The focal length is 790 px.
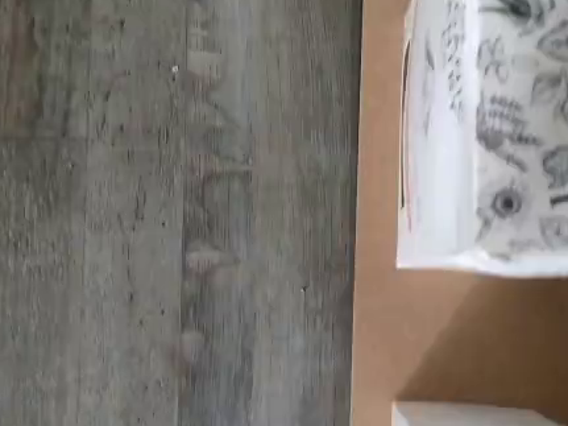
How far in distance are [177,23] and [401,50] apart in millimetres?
142

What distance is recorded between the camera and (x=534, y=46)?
193 mm

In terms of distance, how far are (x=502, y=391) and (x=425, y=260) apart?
11.3 cm

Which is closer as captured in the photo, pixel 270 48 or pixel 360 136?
pixel 360 136

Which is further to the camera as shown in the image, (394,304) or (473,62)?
(394,304)

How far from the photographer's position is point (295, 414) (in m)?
0.437

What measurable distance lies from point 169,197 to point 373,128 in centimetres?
13.1

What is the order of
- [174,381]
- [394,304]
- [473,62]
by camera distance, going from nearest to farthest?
1. [473,62]
2. [394,304]
3. [174,381]

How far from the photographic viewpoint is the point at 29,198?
44.7cm

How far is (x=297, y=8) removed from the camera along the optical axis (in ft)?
1.498

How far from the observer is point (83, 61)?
454 millimetres

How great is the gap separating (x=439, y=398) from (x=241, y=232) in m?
0.145

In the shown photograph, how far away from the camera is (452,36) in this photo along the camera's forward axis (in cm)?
22.0

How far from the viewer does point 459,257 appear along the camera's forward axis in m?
0.221

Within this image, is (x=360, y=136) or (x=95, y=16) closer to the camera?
(x=360, y=136)

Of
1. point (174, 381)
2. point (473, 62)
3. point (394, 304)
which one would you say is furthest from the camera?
point (174, 381)

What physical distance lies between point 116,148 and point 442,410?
23.0cm

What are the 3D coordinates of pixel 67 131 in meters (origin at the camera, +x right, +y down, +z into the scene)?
(-0.121, -0.045, 0.450)

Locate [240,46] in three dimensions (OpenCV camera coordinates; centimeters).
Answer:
(-2.5, -9.4, 45.5)

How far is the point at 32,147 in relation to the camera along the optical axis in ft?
1.476

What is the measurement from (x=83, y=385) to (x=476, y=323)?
0.216 m

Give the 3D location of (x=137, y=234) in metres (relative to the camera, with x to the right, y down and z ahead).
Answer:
(-0.082, 0.012, 0.445)

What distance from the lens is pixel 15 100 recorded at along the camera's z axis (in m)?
0.452
